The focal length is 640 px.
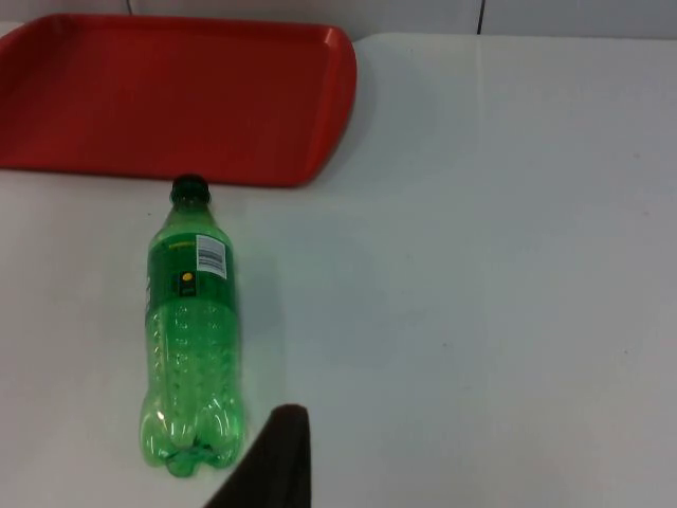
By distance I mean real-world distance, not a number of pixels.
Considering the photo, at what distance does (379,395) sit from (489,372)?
0.260 ft

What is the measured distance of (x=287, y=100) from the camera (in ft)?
2.143

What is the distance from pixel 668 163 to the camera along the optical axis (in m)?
0.586

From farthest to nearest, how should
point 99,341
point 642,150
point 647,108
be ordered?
point 647,108 > point 642,150 > point 99,341

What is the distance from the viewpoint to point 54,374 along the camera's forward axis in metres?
0.457

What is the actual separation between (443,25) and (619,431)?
1.600 ft

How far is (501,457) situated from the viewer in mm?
410

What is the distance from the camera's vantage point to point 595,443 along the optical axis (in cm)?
41.5

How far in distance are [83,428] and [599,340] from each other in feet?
1.185

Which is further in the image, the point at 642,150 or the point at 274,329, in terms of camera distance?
the point at 642,150

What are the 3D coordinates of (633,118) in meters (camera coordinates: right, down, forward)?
(0.285, -0.149, 0.628)

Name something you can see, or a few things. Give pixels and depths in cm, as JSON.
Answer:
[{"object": "bottle", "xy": [190, 329], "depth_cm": 40.9}, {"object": "tray", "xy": [169, 95], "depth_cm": 66.2}]

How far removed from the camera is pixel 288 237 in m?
0.537

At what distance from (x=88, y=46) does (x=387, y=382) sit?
1.743 feet

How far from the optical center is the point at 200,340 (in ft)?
1.336

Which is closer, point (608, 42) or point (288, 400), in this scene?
point (288, 400)

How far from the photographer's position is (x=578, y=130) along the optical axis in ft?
2.029

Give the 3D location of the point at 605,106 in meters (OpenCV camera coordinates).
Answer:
(0.264, -0.164, 0.642)
